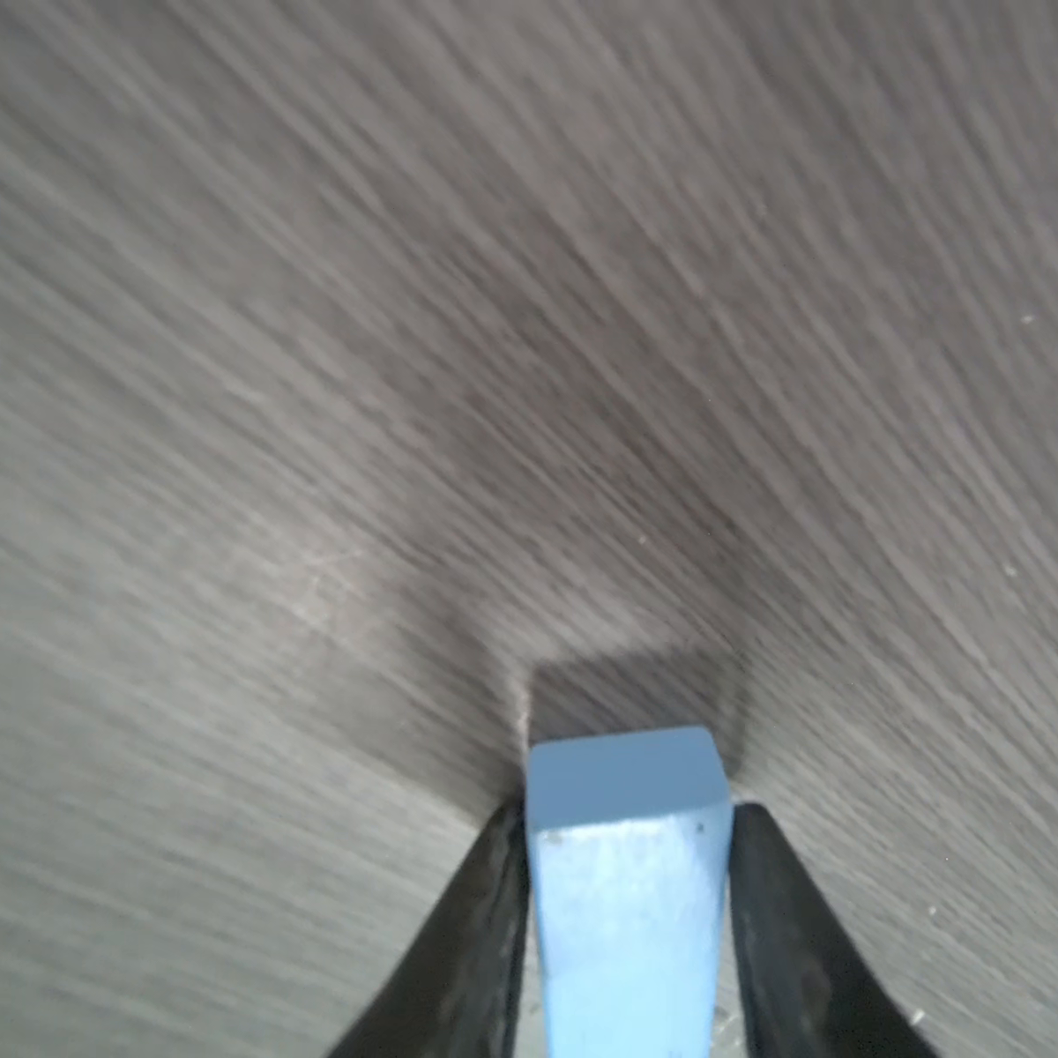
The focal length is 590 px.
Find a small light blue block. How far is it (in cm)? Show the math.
Location: (630, 806)
Edges: (533, 892), (723, 892)
Span in the image = 723 - 533 = 190 px
Actual span ≈ 2.6 cm
Distance = focal length · actual span / span in the image = 590 · 2.6 / 190 = 8.1 cm
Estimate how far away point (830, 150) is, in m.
0.067
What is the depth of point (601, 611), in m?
0.084
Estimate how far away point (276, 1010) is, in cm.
10.5
